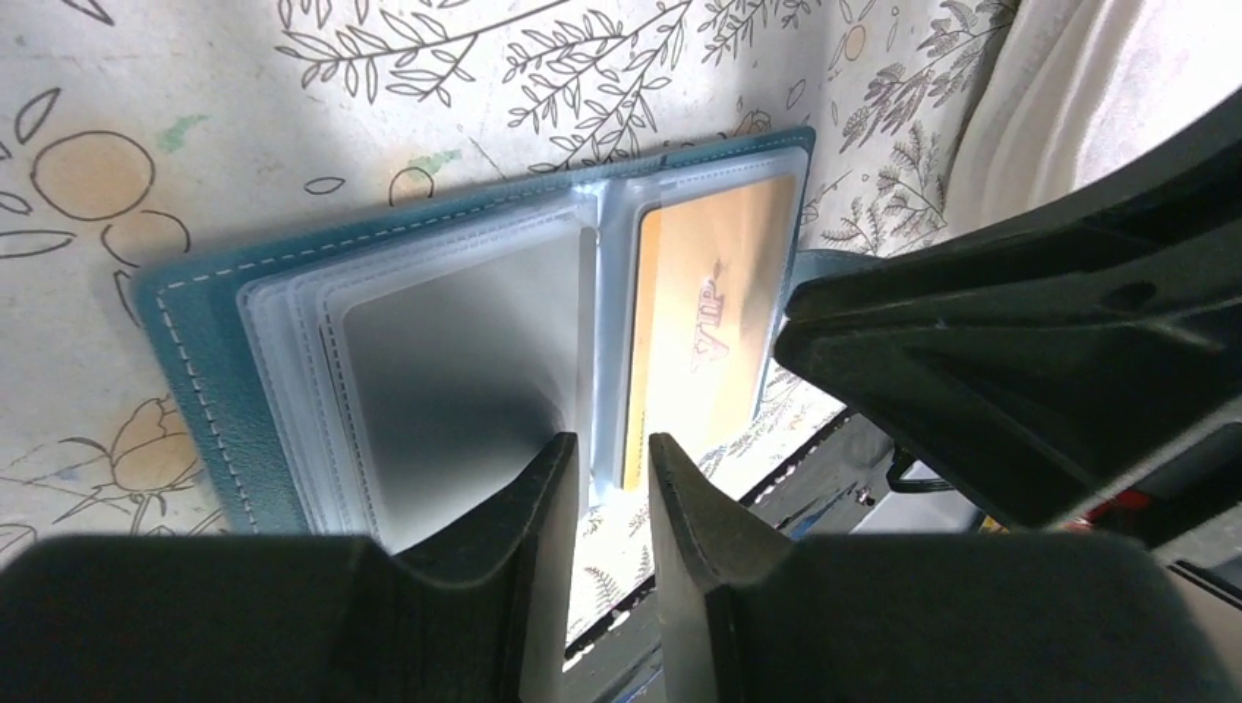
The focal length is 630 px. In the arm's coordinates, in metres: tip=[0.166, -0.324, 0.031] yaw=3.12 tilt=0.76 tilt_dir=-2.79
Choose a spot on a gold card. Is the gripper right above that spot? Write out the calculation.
Gold card: at (714, 240)
Going straight down, the gripper lands at: (581, 411)
Error right in the image ≈ 0.041 m
Error up in the image ≈ 0.035 m
Image right, in the arm's axes = (cos(yaw), sin(yaw)) = (cos(3.12), sin(3.12)) = (-1.000, 0.022)
Image up, in the arm's axes = (-sin(yaw), cos(yaw)) = (-0.022, -1.000)
Move = error right × image right + error up × image up = 0.041 × (-1.000, 0.022) + 0.035 × (-0.022, -1.000) = (-0.042, -0.034) m
Goal = tip + move = (0.166, -0.324) + (-0.042, -0.034) = (0.124, -0.358) m
Distance to move = √((-0.042)² + (-0.034)²) = 0.054 m
Lined up (within 0.02 m)? 0.054 ≥ 0.02, so no
